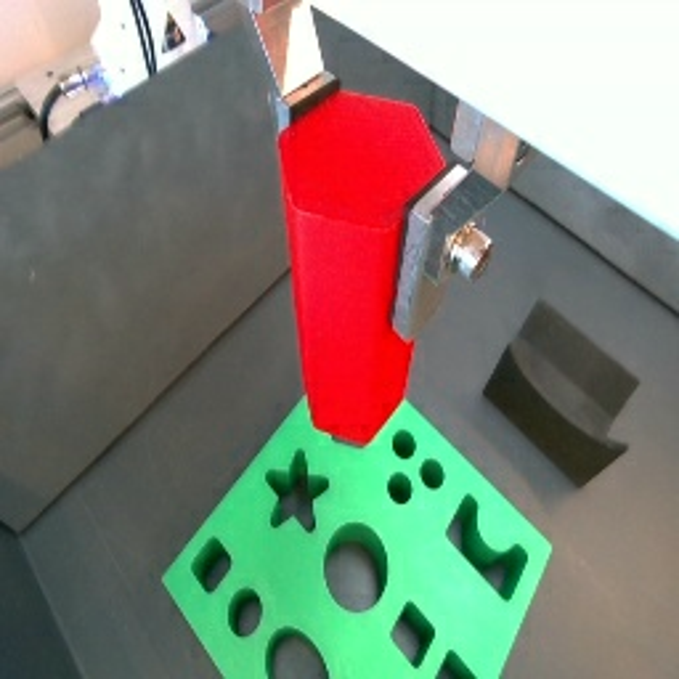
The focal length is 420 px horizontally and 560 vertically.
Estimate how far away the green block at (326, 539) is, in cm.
35.5
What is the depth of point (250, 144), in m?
0.48
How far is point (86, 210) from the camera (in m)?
0.39
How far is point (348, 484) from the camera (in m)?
0.37
